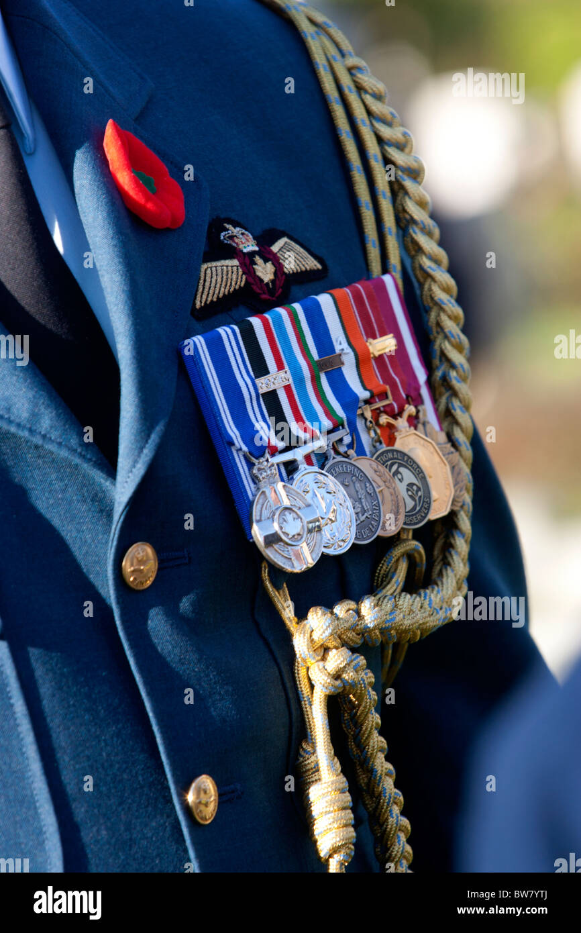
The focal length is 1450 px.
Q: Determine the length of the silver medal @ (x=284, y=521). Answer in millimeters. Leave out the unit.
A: 45
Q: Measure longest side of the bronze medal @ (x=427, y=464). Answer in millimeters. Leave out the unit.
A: 45
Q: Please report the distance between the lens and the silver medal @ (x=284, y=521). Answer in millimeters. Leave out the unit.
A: 561
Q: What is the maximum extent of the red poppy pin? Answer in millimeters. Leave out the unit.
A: 48
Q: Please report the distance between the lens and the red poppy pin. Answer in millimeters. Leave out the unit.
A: 565
